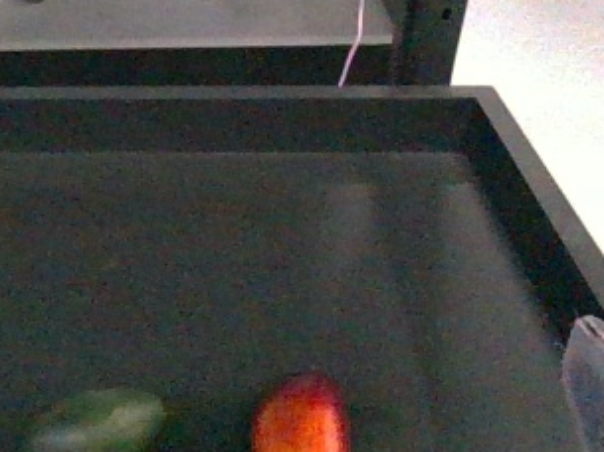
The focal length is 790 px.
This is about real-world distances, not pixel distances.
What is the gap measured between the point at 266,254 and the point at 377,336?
0.438 ft

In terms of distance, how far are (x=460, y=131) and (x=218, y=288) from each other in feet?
1.14

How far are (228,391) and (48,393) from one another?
13.5cm

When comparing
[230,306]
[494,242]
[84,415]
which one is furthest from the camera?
[494,242]

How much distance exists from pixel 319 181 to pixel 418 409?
301mm

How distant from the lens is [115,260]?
2.338 ft

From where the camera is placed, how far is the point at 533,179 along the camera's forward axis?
0.77 m

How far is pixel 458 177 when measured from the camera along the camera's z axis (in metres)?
0.87

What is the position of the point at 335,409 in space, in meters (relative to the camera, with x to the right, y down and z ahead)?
(0.021, 0.123, 0.553)

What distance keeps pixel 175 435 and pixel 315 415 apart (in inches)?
4.08

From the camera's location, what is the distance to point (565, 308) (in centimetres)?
68.7

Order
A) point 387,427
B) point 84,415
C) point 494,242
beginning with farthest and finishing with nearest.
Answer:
point 494,242 → point 387,427 → point 84,415

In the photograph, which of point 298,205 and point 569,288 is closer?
point 569,288

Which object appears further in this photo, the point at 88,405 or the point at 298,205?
the point at 298,205

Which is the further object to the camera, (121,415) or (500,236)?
(500,236)

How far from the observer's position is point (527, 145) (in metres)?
0.81

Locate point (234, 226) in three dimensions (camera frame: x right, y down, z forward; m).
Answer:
(-0.066, 0.001, 0.770)

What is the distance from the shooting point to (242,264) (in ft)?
2.39

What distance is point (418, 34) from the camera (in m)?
0.86

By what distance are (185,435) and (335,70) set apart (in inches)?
20.35

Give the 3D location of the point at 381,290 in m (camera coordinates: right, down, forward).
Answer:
(0.067, 0.055, 0.717)

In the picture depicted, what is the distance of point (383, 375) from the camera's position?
634mm

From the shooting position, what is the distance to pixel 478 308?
71.0cm
